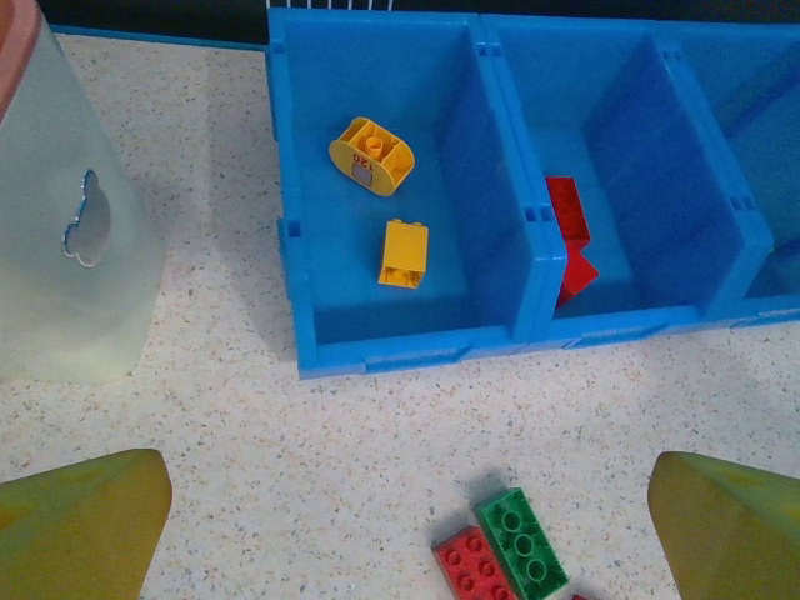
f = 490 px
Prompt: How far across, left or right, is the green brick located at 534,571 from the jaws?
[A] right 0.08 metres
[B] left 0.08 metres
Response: A

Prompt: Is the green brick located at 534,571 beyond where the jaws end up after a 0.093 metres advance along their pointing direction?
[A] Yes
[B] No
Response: A

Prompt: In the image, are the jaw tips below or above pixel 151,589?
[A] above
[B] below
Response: A

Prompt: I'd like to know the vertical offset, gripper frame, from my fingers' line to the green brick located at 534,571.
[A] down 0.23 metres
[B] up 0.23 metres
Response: A

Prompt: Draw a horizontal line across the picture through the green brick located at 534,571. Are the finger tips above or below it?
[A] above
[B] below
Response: A

